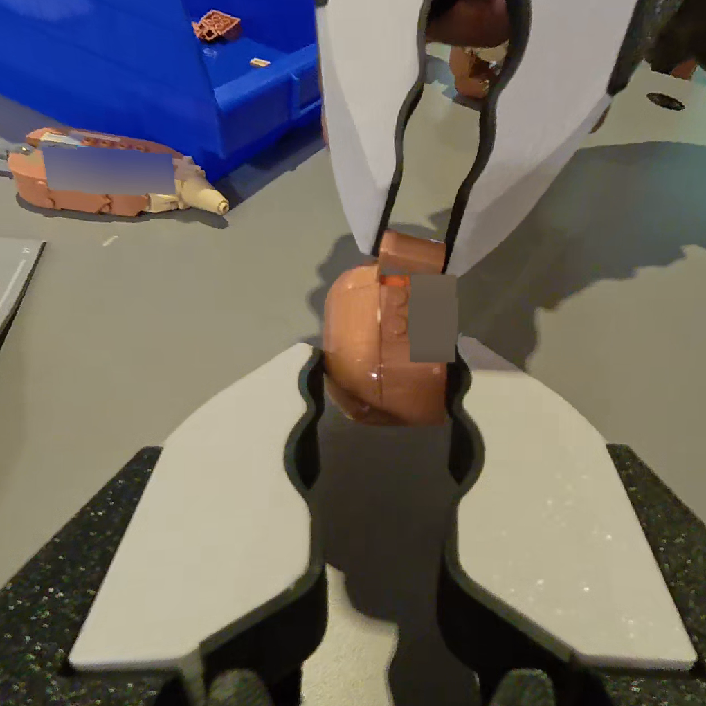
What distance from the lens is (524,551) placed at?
7.2 centimetres

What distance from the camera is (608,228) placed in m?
0.339

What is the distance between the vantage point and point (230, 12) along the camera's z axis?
0.448 metres

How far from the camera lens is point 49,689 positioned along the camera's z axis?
0.060 meters

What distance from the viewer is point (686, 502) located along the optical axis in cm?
20.5

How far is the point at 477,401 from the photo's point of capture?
0.336ft

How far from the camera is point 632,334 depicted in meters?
0.271

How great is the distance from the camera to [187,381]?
21.7 cm

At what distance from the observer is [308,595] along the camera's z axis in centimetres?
7.0
